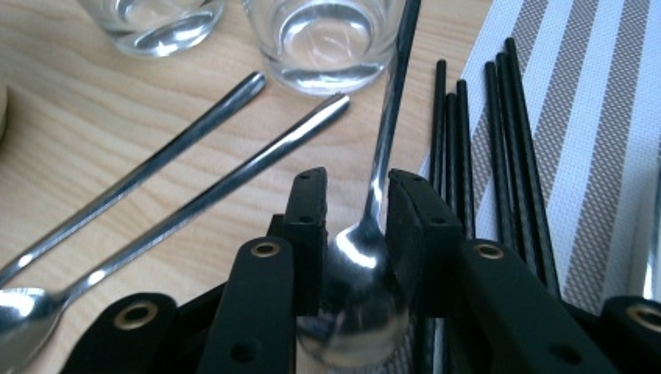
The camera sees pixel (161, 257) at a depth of 12.6 cm.
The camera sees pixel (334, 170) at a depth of 13.8 cm.
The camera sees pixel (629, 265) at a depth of 11.6 cm.
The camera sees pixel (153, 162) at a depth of 14.3 cm.
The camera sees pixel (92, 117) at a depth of 15.6 cm.
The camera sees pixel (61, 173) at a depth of 14.4 cm.
